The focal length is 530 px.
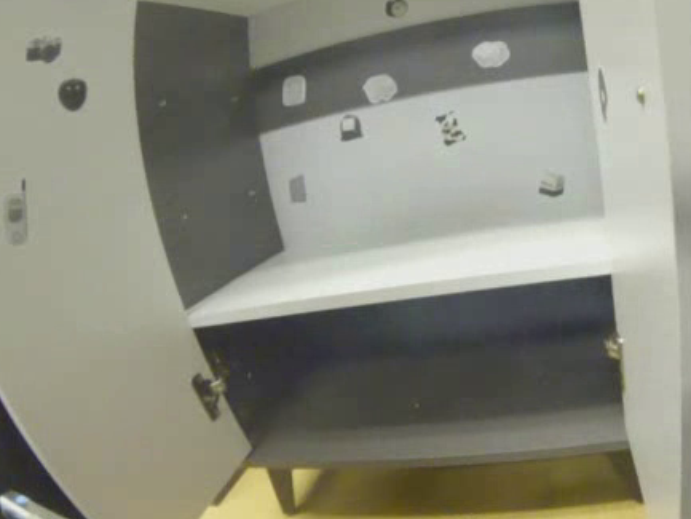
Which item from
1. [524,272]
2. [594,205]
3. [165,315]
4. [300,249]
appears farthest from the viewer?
[300,249]

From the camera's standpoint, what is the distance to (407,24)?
2.216 feet

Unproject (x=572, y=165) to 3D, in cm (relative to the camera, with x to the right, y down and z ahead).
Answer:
(30.1, -15.5, 64.7)

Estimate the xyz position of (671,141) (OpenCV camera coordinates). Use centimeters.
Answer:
(10.4, -4.9, 14.2)

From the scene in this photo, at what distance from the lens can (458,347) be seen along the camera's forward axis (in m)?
0.778

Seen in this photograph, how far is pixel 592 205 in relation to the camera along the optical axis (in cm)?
65.3

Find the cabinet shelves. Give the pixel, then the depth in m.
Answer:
(396,269), 0.546 m

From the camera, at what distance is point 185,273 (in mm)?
626

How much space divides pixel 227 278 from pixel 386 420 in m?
0.309

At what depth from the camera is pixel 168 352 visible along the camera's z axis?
0.550 meters

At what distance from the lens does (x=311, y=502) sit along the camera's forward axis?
0.719 meters

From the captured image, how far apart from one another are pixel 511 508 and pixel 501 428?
12.5 centimetres

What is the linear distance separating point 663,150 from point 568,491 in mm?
563

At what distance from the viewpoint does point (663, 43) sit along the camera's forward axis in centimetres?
13.5

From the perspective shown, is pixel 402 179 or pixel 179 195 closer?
pixel 179 195

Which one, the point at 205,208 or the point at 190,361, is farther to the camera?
the point at 205,208

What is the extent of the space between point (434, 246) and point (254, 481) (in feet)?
1.864

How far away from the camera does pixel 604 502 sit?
49.1cm
